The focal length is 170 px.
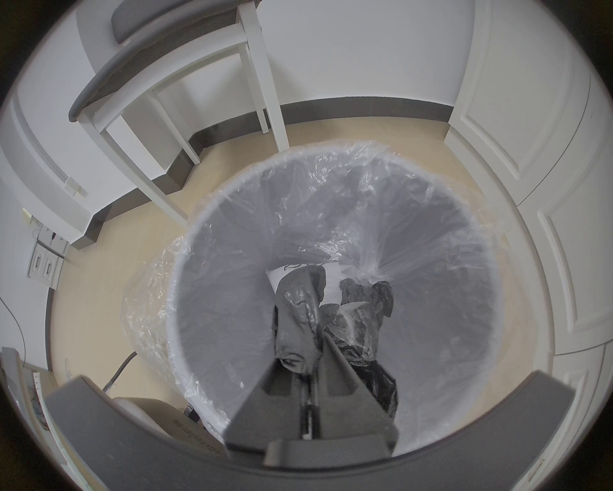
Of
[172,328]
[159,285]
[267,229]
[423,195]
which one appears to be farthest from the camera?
[159,285]

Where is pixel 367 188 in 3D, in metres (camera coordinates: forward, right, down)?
(0.140, 0.055, -0.052)

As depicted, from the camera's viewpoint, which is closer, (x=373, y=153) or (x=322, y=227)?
(x=373, y=153)

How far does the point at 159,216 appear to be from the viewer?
492 mm

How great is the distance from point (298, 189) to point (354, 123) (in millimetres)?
656

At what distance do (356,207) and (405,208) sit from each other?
0.155 feet

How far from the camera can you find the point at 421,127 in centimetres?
53.5

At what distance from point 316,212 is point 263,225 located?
0.181 ft

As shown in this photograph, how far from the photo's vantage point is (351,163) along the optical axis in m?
0.130

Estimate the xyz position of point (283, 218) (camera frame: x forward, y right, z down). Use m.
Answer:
(0.169, -0.024, -0.029)

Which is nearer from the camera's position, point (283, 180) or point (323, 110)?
point (283, 180)

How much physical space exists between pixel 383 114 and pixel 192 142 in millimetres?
860

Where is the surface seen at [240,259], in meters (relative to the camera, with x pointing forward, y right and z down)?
(0.156, -0.065, 0.013)

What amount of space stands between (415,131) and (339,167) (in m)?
0.697

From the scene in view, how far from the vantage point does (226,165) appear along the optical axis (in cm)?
54.9

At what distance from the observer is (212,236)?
0.127 m

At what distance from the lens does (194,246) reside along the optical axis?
113 mm

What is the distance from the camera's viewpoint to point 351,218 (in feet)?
0.542

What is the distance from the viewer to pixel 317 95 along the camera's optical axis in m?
0.520

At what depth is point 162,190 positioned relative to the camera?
0.512 meters

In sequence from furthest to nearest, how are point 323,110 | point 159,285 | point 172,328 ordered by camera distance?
point 323,110
point 159,285
point 172,328

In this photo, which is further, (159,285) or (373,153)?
(159,285)

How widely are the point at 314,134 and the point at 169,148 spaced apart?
22.00 inches
